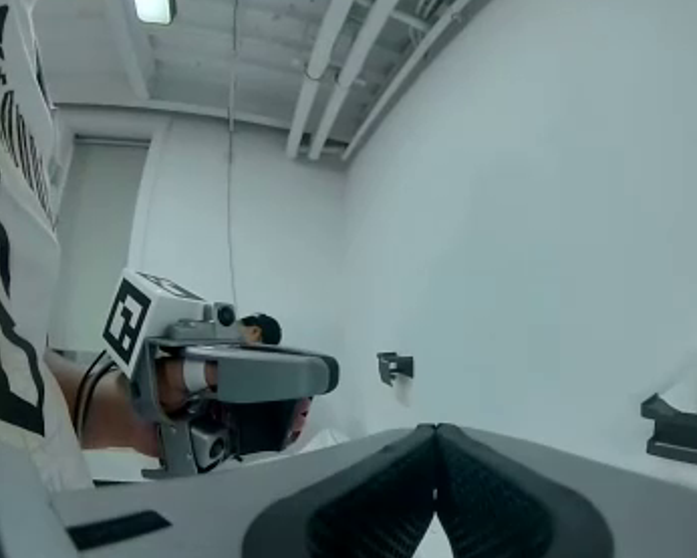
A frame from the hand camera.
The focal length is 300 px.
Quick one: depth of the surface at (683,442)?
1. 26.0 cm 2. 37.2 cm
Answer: 1.
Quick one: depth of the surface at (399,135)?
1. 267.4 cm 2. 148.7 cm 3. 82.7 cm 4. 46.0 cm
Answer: 2.
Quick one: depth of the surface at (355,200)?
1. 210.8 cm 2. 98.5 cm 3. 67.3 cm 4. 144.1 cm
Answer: 1.
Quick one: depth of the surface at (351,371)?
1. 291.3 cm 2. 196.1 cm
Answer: 2.
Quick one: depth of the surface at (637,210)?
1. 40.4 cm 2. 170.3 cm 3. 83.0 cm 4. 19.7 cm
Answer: 1.
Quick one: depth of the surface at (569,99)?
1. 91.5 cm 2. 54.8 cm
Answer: 2.
